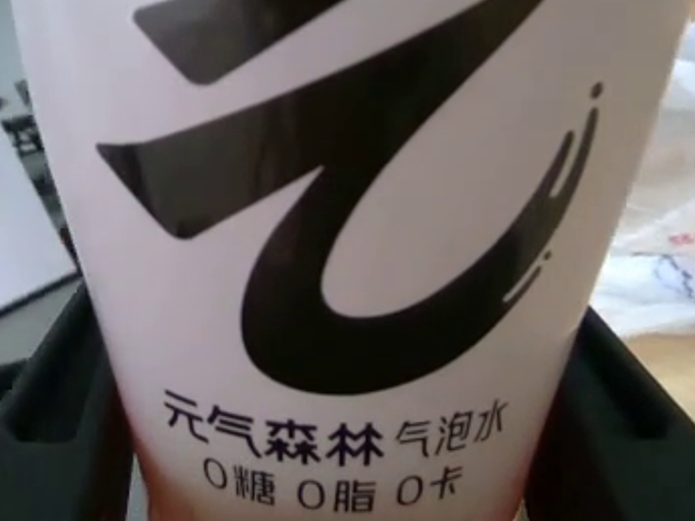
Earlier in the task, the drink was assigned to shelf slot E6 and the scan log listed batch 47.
<question>Any idea how far point column 635, row 271 is from point column 112, row 364, in meters?</question>
<answer>Approx. 0.413 m.</answer>
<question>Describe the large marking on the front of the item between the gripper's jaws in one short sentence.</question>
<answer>It is a bold black Chinese character with sweeping strokes and small splash-like accents at its right tip.</answer>
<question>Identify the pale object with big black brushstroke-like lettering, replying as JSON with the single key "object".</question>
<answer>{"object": "sparkling water bottle"}</answer>
<question>What distance separates point column 106, row 303 from the bottle near column 354, row 209, in meters?</question>
<answer>Approx. 0.032 m.</answer>
<question>Let me know the depth of point column 532, row 479. Report lengths in meters.</question>
<answer>Approx. 0.098 m.</answer>
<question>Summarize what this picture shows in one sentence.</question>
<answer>A close-up of a Genki Forest (元气森林) sparkling water bottle between dark gripper jaws, with a blurry room and some whitish crumpled material in the background.</answer>
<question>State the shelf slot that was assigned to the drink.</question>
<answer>Slot E6</answer>
